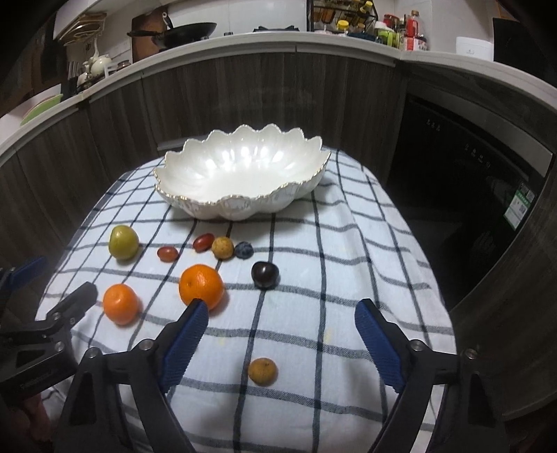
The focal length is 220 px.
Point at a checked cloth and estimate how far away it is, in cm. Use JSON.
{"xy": [341, 246], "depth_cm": 25.5}
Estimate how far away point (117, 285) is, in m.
0.18
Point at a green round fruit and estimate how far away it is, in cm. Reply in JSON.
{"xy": [124, 241], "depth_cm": 22.5}
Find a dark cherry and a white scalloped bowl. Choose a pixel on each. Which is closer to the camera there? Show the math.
Dark cherry: at (264, 271), depth ≈ 21.1 cm
White scalloped bowl: at (246, 172), depth ≈ 38.7 cm
Depths: 21.1 < 38.7
Answer: dark cherry
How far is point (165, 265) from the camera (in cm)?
24.2
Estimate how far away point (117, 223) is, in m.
0.30
